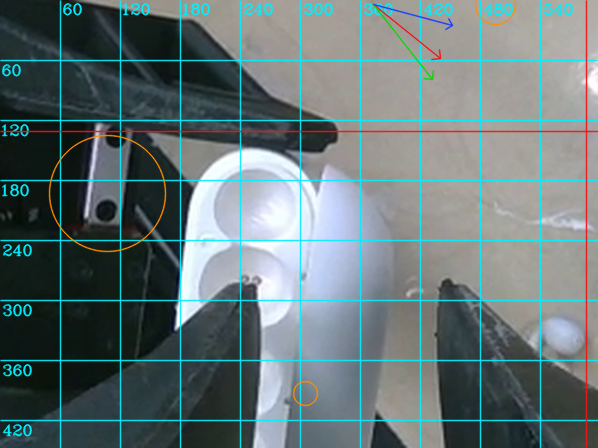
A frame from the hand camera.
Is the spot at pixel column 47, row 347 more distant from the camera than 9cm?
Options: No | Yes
Yes
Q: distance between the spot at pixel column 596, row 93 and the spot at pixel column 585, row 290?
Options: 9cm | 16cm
9cm
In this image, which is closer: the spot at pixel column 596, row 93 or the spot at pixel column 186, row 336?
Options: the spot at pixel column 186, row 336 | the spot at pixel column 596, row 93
the spot at pixel column 186, row 336
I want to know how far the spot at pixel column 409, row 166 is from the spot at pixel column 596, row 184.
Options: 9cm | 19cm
9cm
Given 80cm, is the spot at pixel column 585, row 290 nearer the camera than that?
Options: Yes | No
Yes
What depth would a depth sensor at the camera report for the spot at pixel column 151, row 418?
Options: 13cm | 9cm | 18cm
9cm
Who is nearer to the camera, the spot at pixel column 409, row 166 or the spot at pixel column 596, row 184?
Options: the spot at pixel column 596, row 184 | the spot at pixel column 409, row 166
the spot at pixel column 596, row 184
